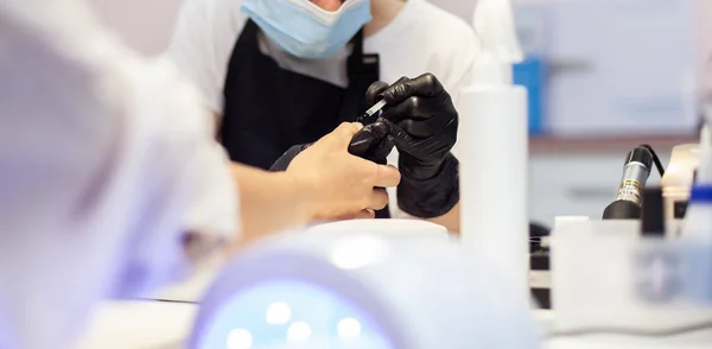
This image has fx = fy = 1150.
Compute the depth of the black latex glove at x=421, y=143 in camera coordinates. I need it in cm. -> 134
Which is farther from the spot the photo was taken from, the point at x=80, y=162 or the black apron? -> black apron
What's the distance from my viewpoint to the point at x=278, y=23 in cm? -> 159
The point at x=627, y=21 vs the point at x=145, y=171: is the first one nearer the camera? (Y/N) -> N
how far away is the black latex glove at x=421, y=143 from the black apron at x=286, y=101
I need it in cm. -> 35
